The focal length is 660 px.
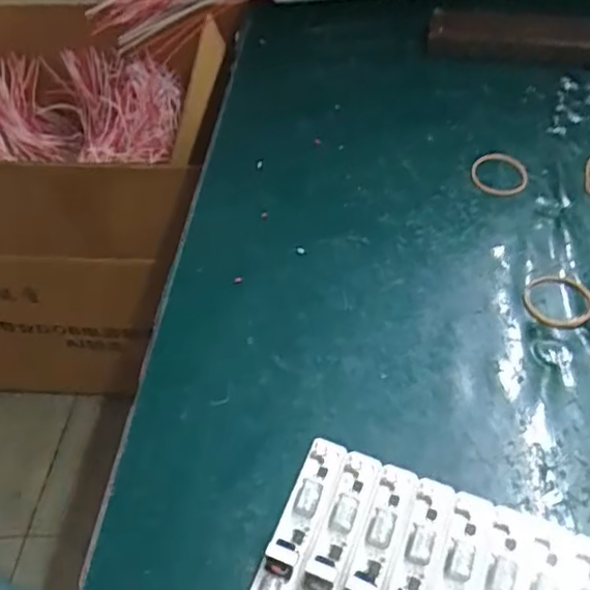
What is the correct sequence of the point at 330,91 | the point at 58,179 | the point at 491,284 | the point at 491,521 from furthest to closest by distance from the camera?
1. the point at 58,179
2. the point at 330,91
3. the point at 491,284
4. the point at 491,521

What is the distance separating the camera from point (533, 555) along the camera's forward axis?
24.4 cm

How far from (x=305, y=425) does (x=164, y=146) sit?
62.1 centimetres

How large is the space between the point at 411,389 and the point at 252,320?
0.267 feet

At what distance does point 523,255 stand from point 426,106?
131mm

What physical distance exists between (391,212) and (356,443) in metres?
0.132

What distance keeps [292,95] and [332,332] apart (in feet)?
0.571

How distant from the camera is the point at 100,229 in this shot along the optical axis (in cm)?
76.3

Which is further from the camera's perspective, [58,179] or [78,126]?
[78,126]

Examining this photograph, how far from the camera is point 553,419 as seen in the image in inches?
10.85

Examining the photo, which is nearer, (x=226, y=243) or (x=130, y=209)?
(x=226, y=243)

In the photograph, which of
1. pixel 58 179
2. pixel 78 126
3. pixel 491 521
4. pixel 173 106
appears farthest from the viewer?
pixel 78 126

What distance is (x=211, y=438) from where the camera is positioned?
277 millimetres

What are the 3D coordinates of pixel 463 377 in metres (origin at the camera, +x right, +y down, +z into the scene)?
(0.074, 0.036, 0.290)

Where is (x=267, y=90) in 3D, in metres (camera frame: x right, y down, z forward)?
(-0.017, -0.128, 0.414)

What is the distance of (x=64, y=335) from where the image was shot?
97.4cm

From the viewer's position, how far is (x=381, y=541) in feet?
0.802

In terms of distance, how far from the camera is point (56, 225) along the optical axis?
0.764 metres

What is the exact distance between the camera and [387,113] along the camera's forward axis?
40.2 cm

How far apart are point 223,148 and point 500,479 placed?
24.3 centimetres

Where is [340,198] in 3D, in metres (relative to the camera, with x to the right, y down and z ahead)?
(0.024, -0.052, 0.352)

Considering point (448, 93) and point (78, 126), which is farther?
point (78, 126)

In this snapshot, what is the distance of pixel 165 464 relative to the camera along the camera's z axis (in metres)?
0.273
